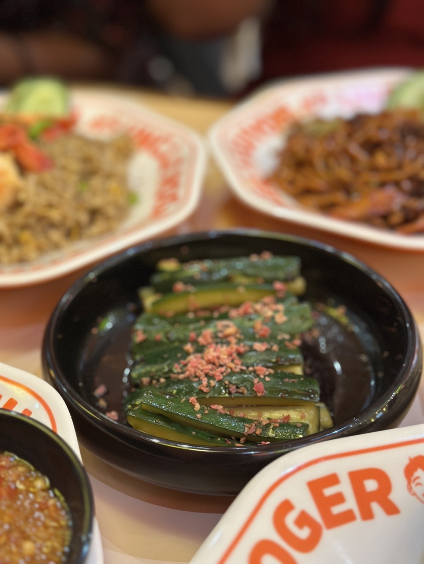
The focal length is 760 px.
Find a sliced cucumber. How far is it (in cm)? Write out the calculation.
Pixel: (219, 420)
Endpoints: (141, 403), (304, 436)
Apparent span = sqrt((304 - 141)**2 + (436 - 403)**2) = 166 px
Physical span ~ 6.8 cm
Distance = focal length * physical span / apparent span = 760 * 6.8 / 166 = 31.1 cm
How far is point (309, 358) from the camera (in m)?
0.36
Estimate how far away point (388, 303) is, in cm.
36.1
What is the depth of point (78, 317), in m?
0.38
